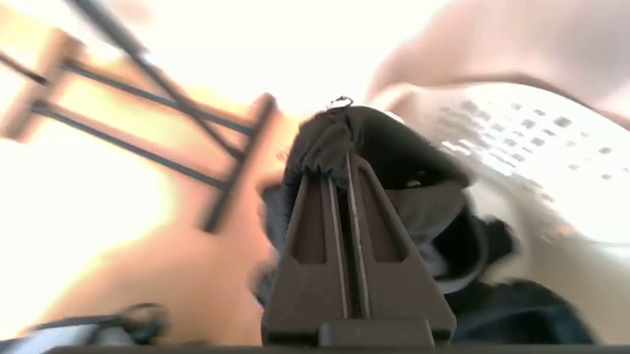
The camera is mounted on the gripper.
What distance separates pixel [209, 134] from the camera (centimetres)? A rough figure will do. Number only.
68

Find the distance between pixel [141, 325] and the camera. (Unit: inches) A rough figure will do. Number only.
23

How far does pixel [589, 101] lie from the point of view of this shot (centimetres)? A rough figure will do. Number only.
45

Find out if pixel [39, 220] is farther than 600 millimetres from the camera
Yep

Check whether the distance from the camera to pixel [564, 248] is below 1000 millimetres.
Yep

